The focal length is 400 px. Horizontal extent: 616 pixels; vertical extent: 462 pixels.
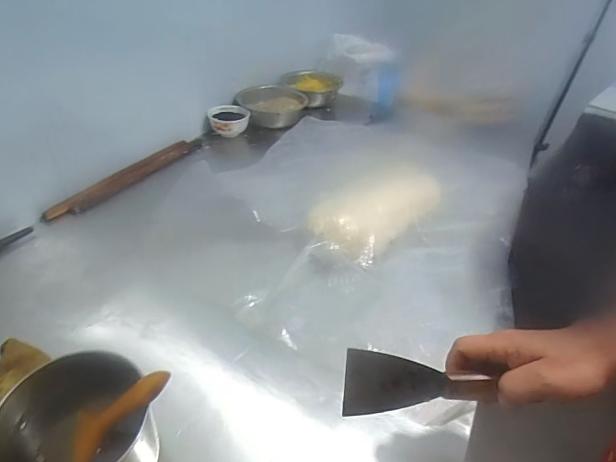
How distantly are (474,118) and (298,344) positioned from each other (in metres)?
1.501

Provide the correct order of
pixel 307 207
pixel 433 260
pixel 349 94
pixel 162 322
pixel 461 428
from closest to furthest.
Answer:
pixel 461 428, pixel 162 322, pixel 433 260, pixel 307 207, pixel 349 94

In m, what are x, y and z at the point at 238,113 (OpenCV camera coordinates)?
(-0.201, -0.338, 1.137)

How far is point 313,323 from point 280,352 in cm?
6.2

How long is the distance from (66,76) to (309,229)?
80.5 centimetres

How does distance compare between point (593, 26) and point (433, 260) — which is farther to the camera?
point (593, 26)

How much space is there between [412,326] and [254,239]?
0.978 feet

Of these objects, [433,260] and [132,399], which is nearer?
[132,399]

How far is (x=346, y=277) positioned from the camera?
0.647 m

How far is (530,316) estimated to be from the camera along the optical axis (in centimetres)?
66.9

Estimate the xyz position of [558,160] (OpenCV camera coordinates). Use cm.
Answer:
(93.7, -26.7, 159.1)

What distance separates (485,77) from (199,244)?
1409 millimetres

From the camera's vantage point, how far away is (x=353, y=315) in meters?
0.596

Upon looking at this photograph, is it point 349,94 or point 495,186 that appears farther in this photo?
point 349,94

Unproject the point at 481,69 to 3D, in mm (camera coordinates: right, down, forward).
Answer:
(648, -608, 1557)

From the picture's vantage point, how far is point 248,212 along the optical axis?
2.398 ft

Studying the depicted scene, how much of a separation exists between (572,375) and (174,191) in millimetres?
664

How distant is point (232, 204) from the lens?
736 millimetres

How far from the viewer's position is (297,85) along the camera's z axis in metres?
1.315

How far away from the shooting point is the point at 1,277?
625 millimetres

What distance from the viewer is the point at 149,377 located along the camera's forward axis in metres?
0.380

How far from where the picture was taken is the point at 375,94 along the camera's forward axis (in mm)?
1491

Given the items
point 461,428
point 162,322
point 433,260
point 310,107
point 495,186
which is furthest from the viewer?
point 310,107
